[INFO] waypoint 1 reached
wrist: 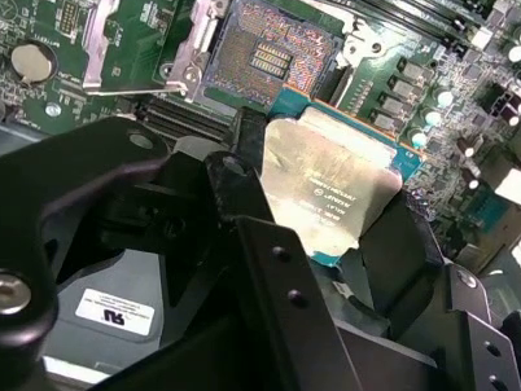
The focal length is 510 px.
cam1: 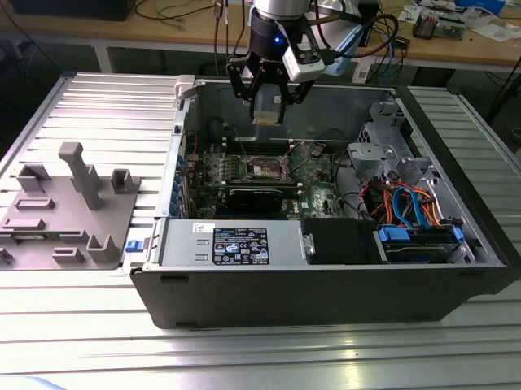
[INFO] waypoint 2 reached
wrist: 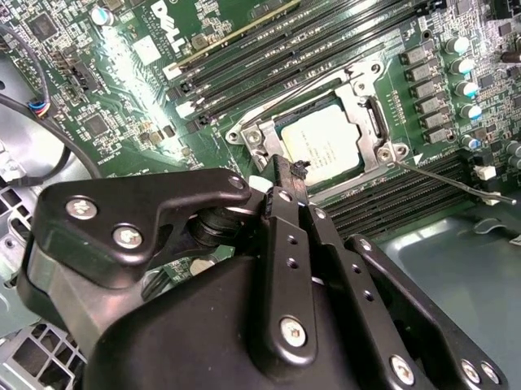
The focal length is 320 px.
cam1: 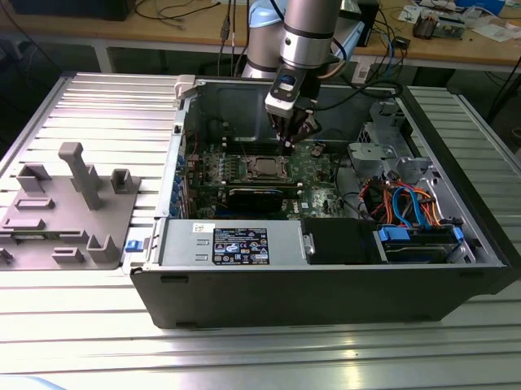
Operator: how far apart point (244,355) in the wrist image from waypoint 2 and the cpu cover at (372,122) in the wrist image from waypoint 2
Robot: approximately 6.6 inches
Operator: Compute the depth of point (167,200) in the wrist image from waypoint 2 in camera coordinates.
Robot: approximately 3.5 inches
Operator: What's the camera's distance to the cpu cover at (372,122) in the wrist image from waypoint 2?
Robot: approximately 7.7 inches
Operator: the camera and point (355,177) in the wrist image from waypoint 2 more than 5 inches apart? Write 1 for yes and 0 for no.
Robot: 1
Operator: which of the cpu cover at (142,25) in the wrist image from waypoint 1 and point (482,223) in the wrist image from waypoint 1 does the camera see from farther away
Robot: point (482,223) in the wrist image from waypoint 1
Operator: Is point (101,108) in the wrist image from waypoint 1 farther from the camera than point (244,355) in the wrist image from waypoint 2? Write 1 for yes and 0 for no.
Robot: 1
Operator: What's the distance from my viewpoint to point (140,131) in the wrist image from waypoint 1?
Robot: approximately 4.3 inches
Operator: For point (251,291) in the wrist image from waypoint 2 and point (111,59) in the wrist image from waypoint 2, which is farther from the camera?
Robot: point (111,59) in the wrist image from waypoint 2
